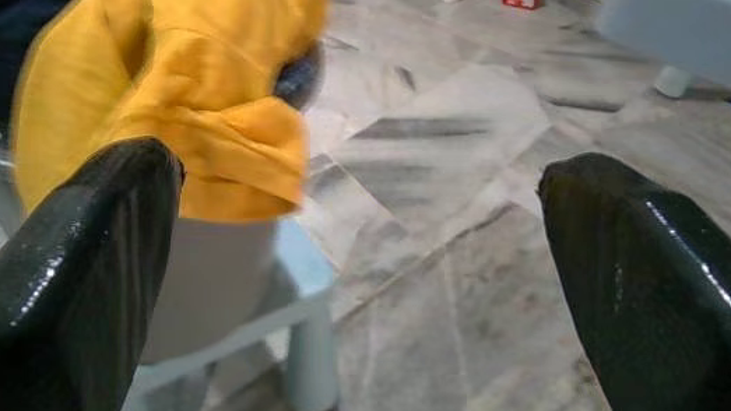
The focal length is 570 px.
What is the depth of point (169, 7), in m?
0.344
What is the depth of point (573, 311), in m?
0.093
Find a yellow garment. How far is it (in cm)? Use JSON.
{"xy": [169, 51], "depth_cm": 32.3}
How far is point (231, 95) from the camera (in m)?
0.340
